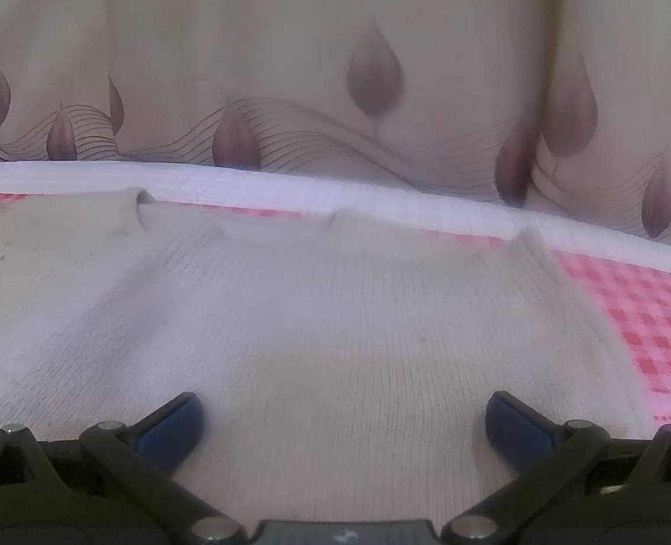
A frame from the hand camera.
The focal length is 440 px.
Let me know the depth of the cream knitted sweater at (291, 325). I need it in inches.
That's 7.7 in.

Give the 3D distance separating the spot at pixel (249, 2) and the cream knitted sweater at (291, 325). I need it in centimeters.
About 33.2 cm, straight-line.

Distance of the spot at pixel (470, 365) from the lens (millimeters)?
I'd say 157 mm.

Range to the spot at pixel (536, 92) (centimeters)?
Roughly 35.0 cm from the viewpoint.

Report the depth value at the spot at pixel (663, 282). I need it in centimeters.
Roughly 29.6 cm.

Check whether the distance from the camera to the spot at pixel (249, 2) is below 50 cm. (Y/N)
Y

